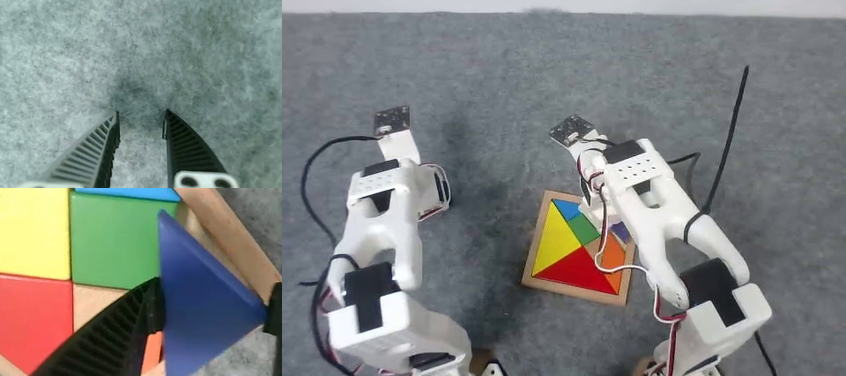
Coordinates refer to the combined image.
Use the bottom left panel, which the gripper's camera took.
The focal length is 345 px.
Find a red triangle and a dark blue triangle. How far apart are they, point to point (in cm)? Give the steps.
Red triangle: pixel (3, 309), depth ~ 13.5 cm
Dark blue triangle: pixel (201, 298), depth ~ 11.9 cm
Offset across the image ~ 7.7 cm
Depth offset = 13.5 - 11.9 = 1.6 cm
Total distance = sqrt(offset across the image**2 + depth offset**2) = sqrt(7.7**2 + 1.6**2) = 7.9 cm
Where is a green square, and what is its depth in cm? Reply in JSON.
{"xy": [113, 240], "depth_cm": 12.1}
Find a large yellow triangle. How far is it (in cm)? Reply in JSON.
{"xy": [11, 205], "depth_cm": 11.9}
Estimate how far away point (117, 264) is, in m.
0.12
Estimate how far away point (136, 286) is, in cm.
12.1
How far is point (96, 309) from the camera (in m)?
0.13
